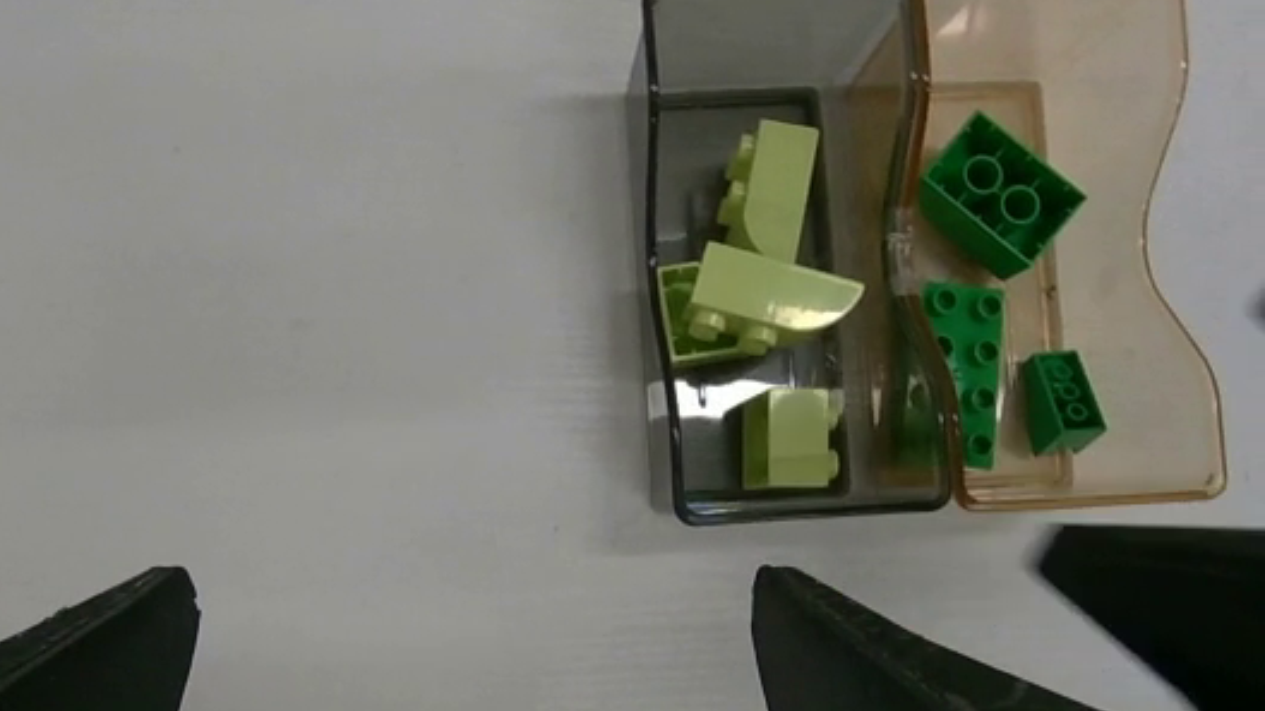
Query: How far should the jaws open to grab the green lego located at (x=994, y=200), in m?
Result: I'd say 0.046 meters.
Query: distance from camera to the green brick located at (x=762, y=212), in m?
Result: Close to 0.301 meters.
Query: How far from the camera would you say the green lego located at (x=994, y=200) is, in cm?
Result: Roughly 31.5 centimeters.
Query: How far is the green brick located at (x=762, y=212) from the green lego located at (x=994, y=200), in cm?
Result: About 8.5 centimeters.
